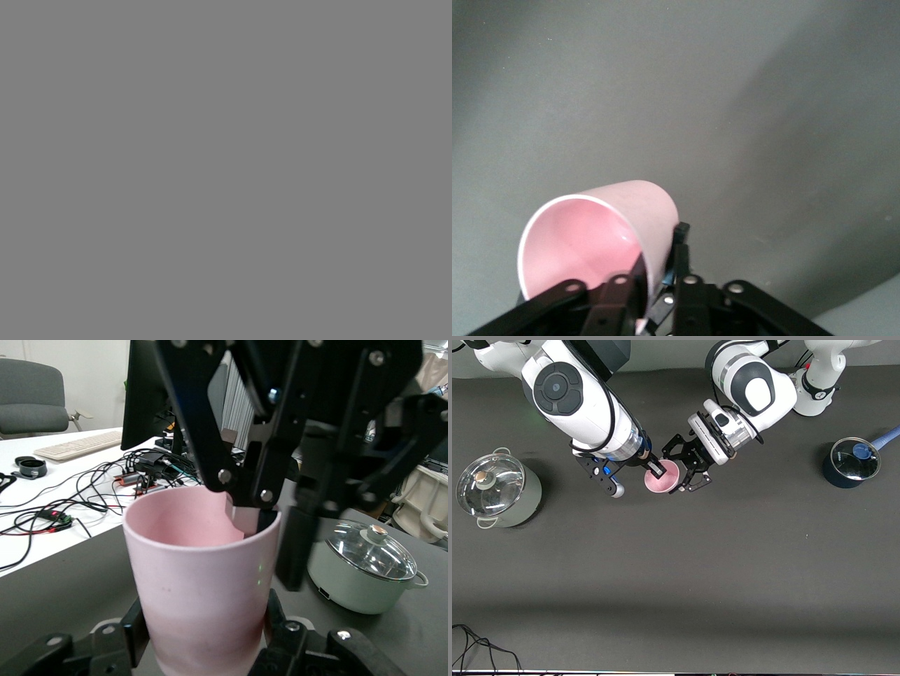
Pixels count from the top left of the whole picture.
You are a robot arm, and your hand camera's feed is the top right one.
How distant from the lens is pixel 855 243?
25.38 inches

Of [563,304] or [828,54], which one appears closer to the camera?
[563,304]

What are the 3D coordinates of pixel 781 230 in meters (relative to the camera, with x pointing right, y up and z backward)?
(0.241, -0.143, -0.627)

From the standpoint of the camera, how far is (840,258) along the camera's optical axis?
66.3cm

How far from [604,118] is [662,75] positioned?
0.14 m

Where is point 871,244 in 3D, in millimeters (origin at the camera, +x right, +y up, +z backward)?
(464, -182, -645)

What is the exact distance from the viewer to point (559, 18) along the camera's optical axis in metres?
0.44

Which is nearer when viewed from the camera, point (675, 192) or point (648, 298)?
point (648, 298)

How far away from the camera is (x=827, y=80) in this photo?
48.5cm

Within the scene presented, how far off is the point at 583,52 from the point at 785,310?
0.49 metres

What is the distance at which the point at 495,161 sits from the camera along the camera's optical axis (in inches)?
21.80

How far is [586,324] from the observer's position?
87 millimetres

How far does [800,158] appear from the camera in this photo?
1.814 feet

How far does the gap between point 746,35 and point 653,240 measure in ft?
1.41

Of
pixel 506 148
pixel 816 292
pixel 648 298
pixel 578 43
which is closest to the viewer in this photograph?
pixel 648 298

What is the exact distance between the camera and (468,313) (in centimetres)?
73.7

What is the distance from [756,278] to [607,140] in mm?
500

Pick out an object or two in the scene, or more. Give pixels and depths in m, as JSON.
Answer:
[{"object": "cup", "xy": [592, 230], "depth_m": 0.191}]
